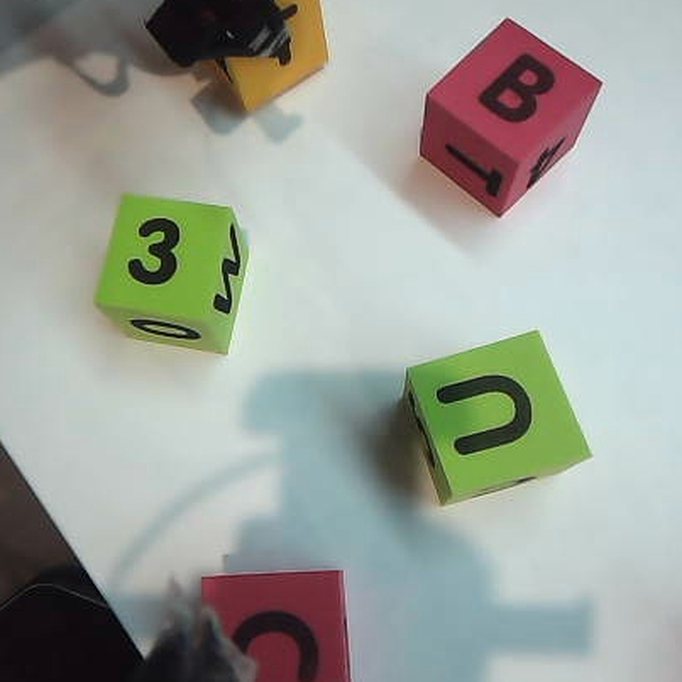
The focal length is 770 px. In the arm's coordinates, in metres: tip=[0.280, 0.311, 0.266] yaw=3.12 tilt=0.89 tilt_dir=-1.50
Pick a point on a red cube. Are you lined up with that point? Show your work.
Red cube: pixel (283, 618)
Where the gripper would land if lowered straight down: (306, 620)
Gap right in the picture ≈ -0.008 m
Gap up in the picture ≈ 0.000 m
Picture right, in the arm's axes = (cos(yaw), sin(yaw)) = (cos(3.12), sin(3.12)) = (-1.000, 0.022)
Picture up, in the arm's axes = (-sin(yaw), cos(yaw)) = (-0.022, -1.000)
Move = gap right × picture right + gap up × picture up = -0.008 × (-1.000, 0.022) + 0.000 × (-0.022, -1.000) = (0.008, 0.000) m
Goal = tip + move = (0.280, 0.311) + (0.008, 0.000) = (0.288, 0.311) m
Distance to move = √(0.008² + 0.000²) = 0.008 m
Lined up (within 0.02 m)? 0.008 < 0.02, so yes
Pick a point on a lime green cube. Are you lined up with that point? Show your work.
Lime green cube: pixel (171, 285)
Where the gripper would land if lowered straight down: (306, 620)
Gap right in the picture ≈ -0.056 m
Gap up in the picture ≈ 0.128 m
Picture right, in the arm's axes = (cos(yaw), sin(yaw)) = (cos(3.12), sin(3.12)) = (-1.000, 0.022)
Picture up, in the arm's axes = (-sin(yaw), cos(yaw)) = (-0.022, -1.000)
Move = gap right × picture right + gap up × picture up = -0.056 × (-1.000, 0.022) + 0.128 × (-0.022, -1.000) = (0.053, -0.129) m
Goal = tip + move = (0.280, 0.311) + (0.053, -0.129) = (0.333, 0.182) m
Distance to move = √(0.053² + (-0.129)²) = 0.139 m
Lined up (within 0.02 m)? 0.139 ≥ 0.02, so no
